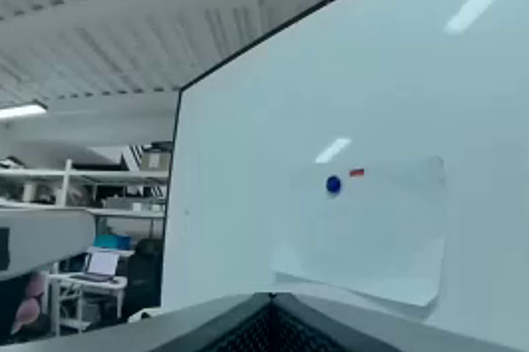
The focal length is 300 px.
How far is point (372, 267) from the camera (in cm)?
42.0
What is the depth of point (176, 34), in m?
2.457
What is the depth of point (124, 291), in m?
2.511
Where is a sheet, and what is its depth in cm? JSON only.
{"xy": [388, 229], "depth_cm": 41.9}
